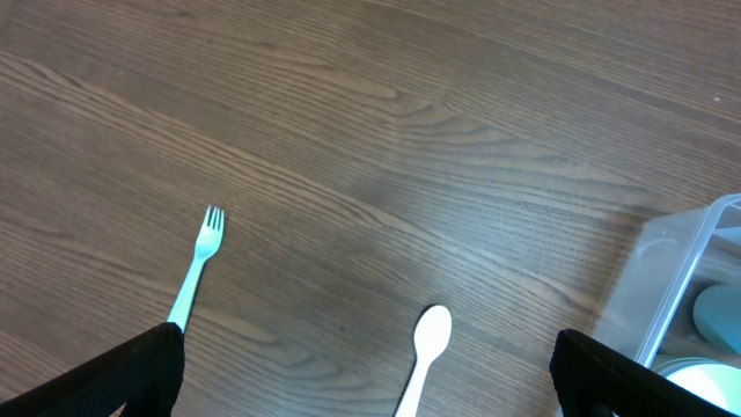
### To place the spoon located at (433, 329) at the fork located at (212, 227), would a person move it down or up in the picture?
Up.

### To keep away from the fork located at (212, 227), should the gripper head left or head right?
Right.

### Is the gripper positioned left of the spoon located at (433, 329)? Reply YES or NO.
YES.

